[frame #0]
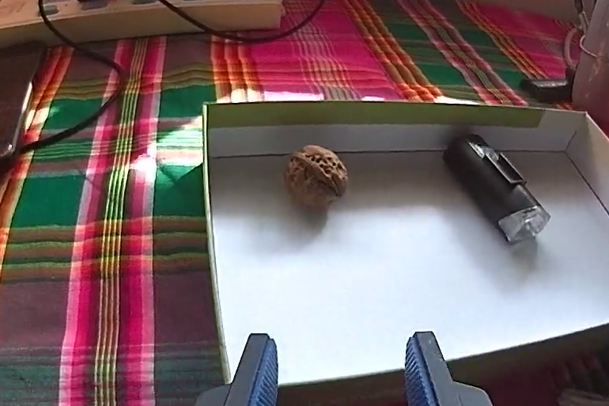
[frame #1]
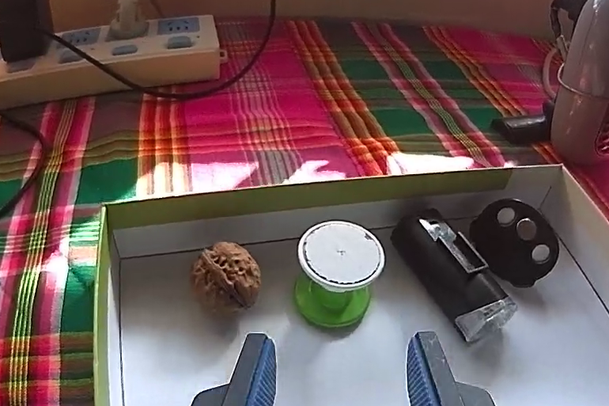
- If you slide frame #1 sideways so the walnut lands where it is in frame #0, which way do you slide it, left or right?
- Right.
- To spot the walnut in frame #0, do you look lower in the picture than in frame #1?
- No.
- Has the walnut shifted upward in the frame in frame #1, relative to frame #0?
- No.
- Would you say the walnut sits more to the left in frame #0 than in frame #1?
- No.
